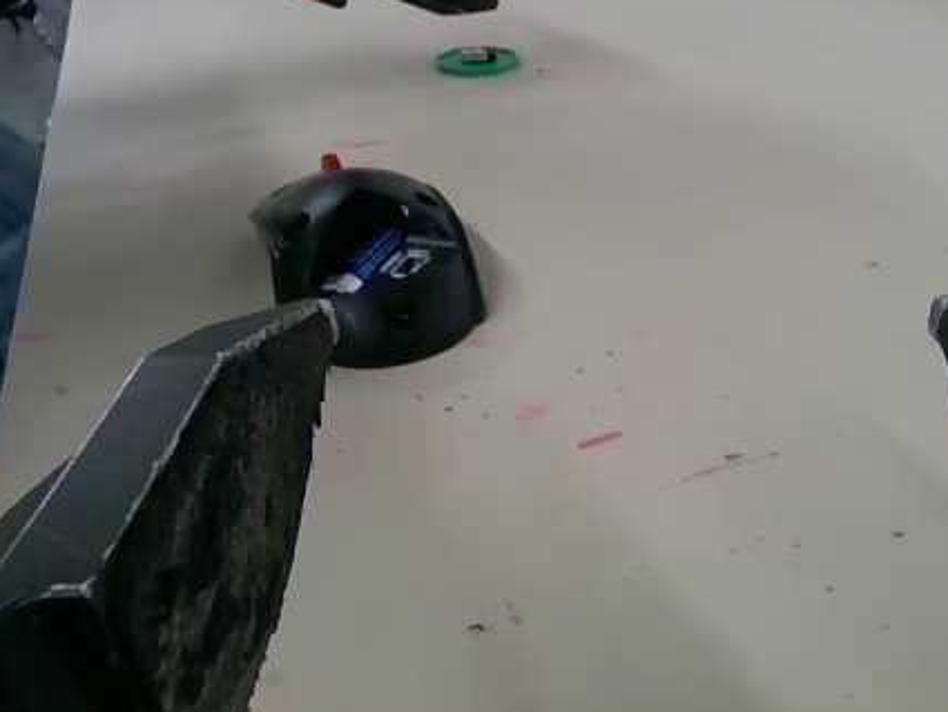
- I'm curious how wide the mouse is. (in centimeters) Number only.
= 5.8
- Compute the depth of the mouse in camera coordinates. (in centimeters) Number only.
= 25.8
